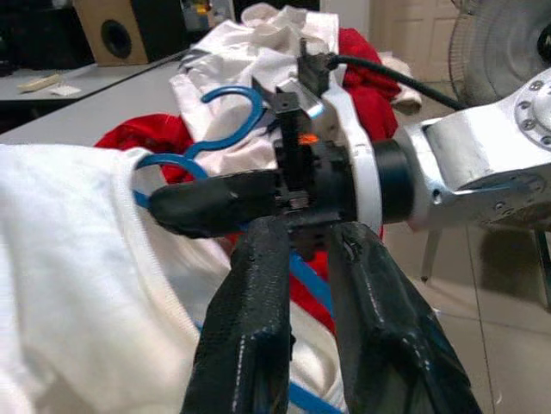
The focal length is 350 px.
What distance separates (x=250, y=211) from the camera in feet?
0.603

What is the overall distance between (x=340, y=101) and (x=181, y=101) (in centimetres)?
26.6

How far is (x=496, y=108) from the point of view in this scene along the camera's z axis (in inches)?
6.75

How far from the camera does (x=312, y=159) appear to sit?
0.572 ft

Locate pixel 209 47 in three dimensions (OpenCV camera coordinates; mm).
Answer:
(-101, -246, 506)

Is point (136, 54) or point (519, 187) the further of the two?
point (136, 54)

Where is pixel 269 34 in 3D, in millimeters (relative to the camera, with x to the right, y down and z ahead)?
(-9, -207, 396)

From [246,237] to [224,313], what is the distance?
2.2cm

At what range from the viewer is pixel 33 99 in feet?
2.765

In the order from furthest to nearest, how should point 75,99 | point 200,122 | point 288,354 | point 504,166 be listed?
point 75,99 → point 200,122 → point 504,166 → point 288,354

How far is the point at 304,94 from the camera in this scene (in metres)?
0.205

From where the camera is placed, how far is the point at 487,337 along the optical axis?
92.3cm

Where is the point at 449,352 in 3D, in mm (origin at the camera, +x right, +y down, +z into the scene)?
(31, 25, 61)

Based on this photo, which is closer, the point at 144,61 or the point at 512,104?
the point at 512,104

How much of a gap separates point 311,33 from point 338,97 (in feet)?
1.257

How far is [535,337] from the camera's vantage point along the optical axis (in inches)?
35.96

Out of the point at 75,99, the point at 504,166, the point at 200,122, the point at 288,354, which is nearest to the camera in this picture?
the point at 288,354

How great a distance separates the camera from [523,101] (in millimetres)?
166

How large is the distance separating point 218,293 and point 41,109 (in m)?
1.022

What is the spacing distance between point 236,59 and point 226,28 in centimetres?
16.6

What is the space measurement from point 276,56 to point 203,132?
0.122 m

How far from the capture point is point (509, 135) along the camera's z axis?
162 mm

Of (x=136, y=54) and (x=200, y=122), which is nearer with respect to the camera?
(x=200, y=122)
